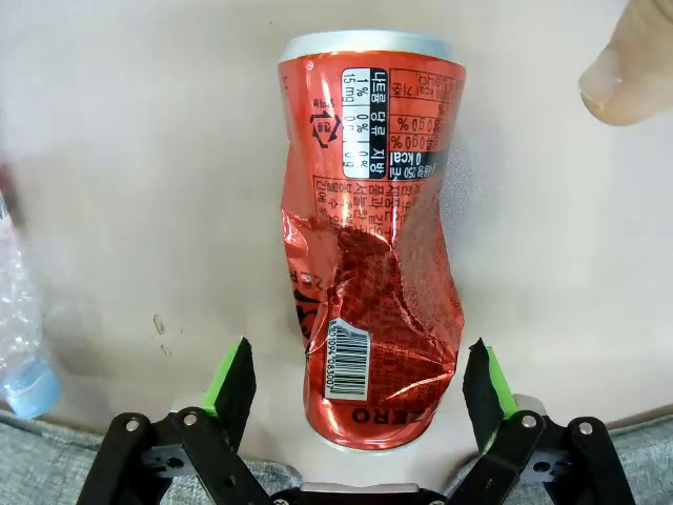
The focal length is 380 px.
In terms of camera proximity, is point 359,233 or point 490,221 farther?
point 490,221

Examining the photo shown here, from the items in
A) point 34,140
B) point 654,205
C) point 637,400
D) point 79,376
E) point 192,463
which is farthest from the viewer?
point 637,400

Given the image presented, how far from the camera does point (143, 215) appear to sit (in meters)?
0.132

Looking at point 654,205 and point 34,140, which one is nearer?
point 34,140

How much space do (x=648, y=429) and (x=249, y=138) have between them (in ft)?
1.050

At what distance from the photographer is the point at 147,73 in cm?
11.2

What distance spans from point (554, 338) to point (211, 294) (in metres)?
0.158

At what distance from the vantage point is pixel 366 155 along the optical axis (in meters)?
0.082

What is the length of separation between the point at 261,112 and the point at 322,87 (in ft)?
0.159

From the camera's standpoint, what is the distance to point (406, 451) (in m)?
0.188

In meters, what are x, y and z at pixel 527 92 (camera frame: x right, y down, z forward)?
(0.068, -0.060, 0.119)

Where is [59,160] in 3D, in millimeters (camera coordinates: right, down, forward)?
(-114, -39, 121)

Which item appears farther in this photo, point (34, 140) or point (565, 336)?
point (565, 336)

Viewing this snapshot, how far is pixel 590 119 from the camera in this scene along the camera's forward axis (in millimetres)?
122

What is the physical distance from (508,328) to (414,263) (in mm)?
89

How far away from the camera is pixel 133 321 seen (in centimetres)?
15.0

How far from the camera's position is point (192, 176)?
12.7cm

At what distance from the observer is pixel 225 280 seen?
144 millimetres

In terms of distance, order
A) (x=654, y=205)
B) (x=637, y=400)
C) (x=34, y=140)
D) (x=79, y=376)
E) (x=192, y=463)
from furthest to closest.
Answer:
1. (x=637, y=400)
2. (x=79, y=376)
3. (x=654, y=205)
4. (x=34, y=140)
5. (x=192, y=463)

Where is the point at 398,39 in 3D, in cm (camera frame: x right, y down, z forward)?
(1.2, -4.7, 7.2)

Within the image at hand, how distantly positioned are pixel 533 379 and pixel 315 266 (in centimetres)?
13.9

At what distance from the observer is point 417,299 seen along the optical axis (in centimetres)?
10.0

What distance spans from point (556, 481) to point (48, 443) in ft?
0.842
